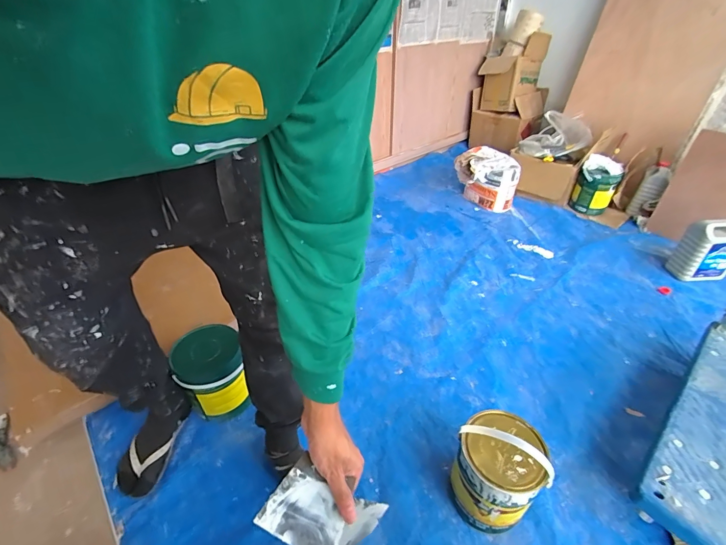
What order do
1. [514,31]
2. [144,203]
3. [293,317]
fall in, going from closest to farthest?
[293,317] → [144,203] → [514,31]

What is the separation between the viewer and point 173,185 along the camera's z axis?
517mm

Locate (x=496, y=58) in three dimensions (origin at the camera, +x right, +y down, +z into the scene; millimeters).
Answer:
(786, -1255, 2145)

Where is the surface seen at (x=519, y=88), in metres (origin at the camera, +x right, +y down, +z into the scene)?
(0.910, -1.072, 2.130)

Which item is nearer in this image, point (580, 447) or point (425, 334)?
point (580, 447)

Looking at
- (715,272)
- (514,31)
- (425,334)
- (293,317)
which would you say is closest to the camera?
(293,317)

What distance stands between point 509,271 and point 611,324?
39.7cm

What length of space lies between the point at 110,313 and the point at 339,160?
0.525 metres

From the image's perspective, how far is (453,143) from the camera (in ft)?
8.083

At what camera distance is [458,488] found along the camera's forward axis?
75.4 cm

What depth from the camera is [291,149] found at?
0.298 metres

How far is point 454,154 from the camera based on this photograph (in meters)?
2.500

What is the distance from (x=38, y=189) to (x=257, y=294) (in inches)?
12.15

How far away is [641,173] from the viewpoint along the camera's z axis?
1.692 m

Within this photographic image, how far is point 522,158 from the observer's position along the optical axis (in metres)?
1.894

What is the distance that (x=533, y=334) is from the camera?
47.60 inches

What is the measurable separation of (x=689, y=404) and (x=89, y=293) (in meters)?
1.219

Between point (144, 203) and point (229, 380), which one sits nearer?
point (144, 203)

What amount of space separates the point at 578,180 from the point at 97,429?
6.711 feet

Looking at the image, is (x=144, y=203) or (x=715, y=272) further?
(x=715, y=272)

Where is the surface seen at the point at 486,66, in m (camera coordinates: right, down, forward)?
(0.745, -1.243, 2.209)

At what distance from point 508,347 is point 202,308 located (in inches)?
40.00

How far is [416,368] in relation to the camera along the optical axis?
1109 mm
